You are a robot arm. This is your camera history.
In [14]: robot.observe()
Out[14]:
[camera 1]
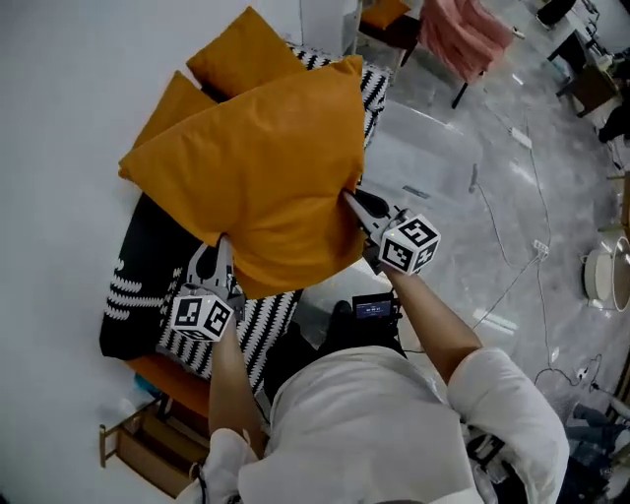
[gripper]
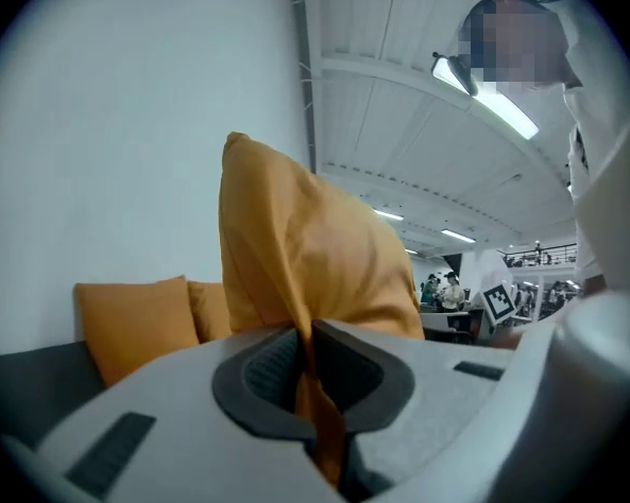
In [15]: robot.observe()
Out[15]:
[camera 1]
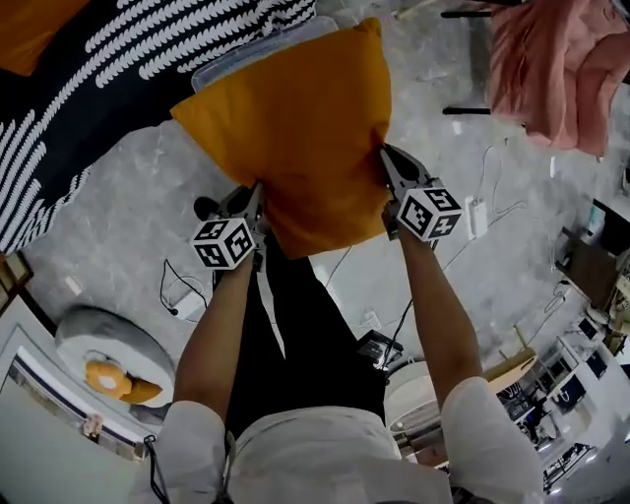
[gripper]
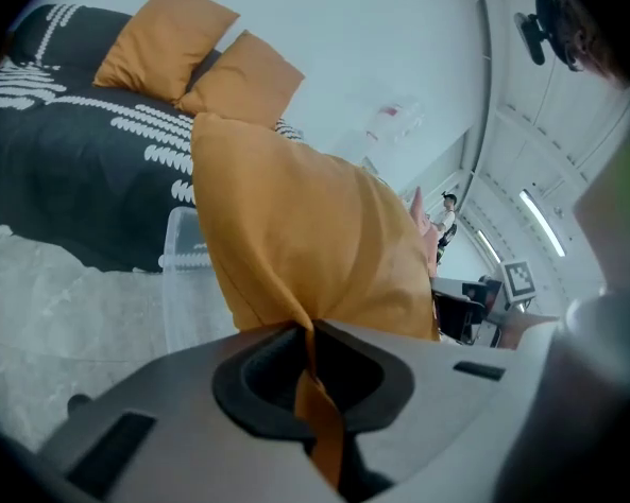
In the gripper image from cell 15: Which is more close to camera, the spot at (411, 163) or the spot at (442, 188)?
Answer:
the spot at (411, 163)
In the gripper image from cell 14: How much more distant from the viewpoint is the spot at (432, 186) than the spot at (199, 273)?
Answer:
1.83 m
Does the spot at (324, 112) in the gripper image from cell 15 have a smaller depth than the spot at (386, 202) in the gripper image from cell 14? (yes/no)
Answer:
yes
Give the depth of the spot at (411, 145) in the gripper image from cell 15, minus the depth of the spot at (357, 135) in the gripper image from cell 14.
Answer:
-0.59 m
